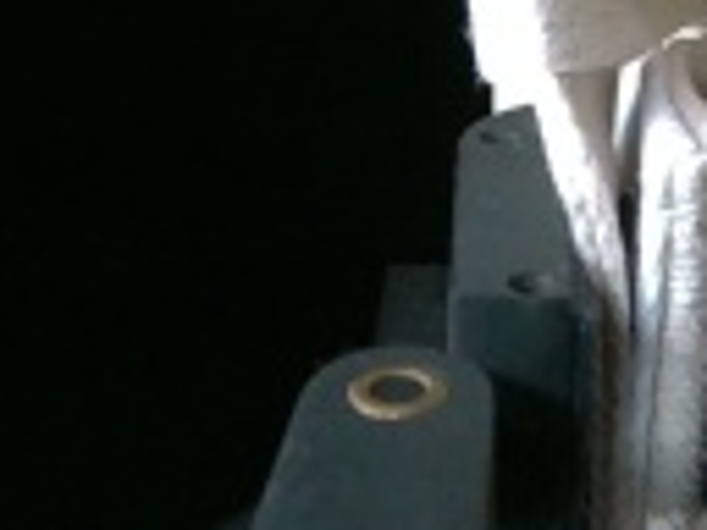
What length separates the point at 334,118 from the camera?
102.6 cm

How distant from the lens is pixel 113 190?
3.521ft

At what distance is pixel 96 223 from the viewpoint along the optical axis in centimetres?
108.3

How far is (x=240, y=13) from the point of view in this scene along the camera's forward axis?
1015mm

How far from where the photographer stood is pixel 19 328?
43.80 inches

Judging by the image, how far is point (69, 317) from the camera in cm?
110.9

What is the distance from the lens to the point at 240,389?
1.118 m

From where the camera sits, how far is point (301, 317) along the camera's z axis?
3.559 ft
